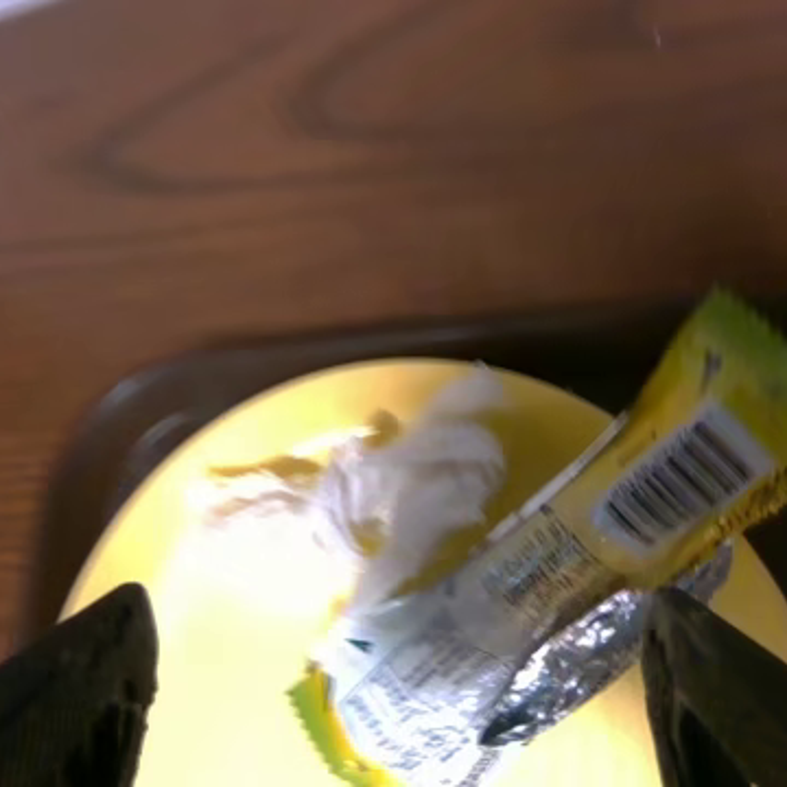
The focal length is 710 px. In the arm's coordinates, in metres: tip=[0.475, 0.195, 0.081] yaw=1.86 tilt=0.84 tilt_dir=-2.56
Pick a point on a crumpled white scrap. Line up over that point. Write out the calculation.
Crumpled white scrap: at (409, 486)
Where the gripper would land: (477, 656)
Error right in the image ≈ -0.015 m
Error up in the image ≈ 0.037 m
Image right, in the arm's axes = (cos(yaw), sin(yaw)) = (cos(1.86), sin(1.86)) = (-0.285, 0.958)
Image up, in the arm's axes = (-sin(yaw), cos(yaw)) = (-0.958, -0.285)
Move = error right × image right + error up × image up = -0.015 × (-0.285, 0.958) + 0.037 × (-0.958, -0.285) = (-0.031, -0.025) m
Goal = tip + move = (0.475, 0.195) + (-0.031, -0.025) = (0.444, 0.170) m
Distance to move = √((-0.031)² + (-0.025)²) = 0.040 m
Already lined up (within 0.02 m)? 0.040 ≥ 0.02, so no
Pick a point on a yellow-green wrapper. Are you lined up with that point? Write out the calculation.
Yellow-green wrapper: at (639, 536)
Where the gripper would land: (477, 656)
Error right in the image ≈ 0.035 m
Error up in the image ≈ 0.022 m
Image right, in the arm's axes = (cos(yaw), sin(yaw)) = (cos(1.86), sin(1.86)) = (-0.285, 0.958)
Image up, in the arm's axes = (-sin(yaw), cos(yaw)) = (-0.958, -0.285)
Move = error right × image right + error up × image up = 0.035 × (-0.285, 0.958) + 0.022 × (-0.958, -0.285) = (-0.031, 0.027) m
Goal = tip + move = (0.475, 0.195) + (-0.031, 0.027) = (0.444, 0.222) m
Distance to move = √((-0.031)² + 0.027²) = 0.041 m
Lined up (within 0.02 m)? 0.041 ≥ 0.02, so no
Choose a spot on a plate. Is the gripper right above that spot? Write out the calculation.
Plate: at (202, 635)
Where the gripper would land: (477, 656)
Error right in the image ≈ -0.081 m
Error up in the image ≈ 0.005 m
Image right, in the arm's axes = (cos(yaw), sin(yaw)) = (cos(1.86), sin(1.86)) = (-0.285, 0.958)
Image up, in the arm's axes = (-sin(yaw), cos(yaw)) = (-0.958, -0.285)
Move = error right × image right + error up × image up = -0.081 × (-0.285, 0.958) + 0.005 × (-0.958, -0.285) = (0.018, -0.079) m
Goal = tip + move = (0.475, 0.195) + (0.018, -0.079) = (0.493, 0.116) m
Distance to move = √(0.018² + (-0.079)²) = 0.081 m
Lined up (within 0.02 m)? 0.081 ≥ 0.02, so no
